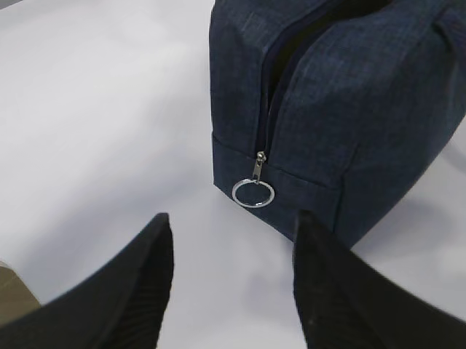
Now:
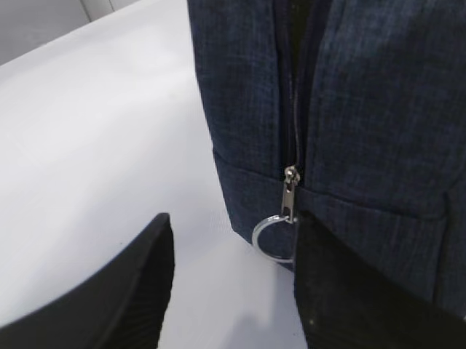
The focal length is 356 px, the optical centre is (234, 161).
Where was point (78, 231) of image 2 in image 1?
[96, 175]
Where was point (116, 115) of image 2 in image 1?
[118, 81]
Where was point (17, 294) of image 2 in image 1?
[54, 217]
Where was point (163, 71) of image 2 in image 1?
[158, 44]
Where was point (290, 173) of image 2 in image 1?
[260, 155]
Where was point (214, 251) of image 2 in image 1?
[201, 198]
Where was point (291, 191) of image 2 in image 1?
[260, 166]
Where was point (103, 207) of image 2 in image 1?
[115, 159]
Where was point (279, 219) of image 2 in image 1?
[250, 181]
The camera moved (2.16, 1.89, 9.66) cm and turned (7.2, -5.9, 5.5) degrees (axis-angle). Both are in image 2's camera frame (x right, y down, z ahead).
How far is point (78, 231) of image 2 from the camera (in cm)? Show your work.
In image 1: (96, 175)
Lens distortion: small
Without the rotation = (96, 175) rotated by (-7.2, 5.9, -5.5) degrees = (139, 230)
Shift in x = 139 - 78 = 61 px
Pixels from centre = 139 - 234 = -95 px
Depth = (focal length · move right - pixels from centre · move ahead) / shift = (356 · 2.16 - (-95) · 9.66) / 61 = (768.96 - (-917.7)) / 61 = 1686.66 / 61 = 27.7 cm
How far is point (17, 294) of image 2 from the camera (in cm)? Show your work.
In image 1: (54, 217)
Lens distortion: small
Without the rotation = (54, 217) rotated by (-7.2, 5.9, -5.5) degrees = (101, 276)
Shift in x = 101 - 17 = 84 px
Pixels from centre = 101 - 234 = -133 px
Depth = (focal length · move right - pixels from centre · move ahead) / shift = (356 · 2.16 - (-133) · 9.66) / 84 = (768.96 - (-1284.78)) / 84 = 2053.74 / 84 = 24.4 cm
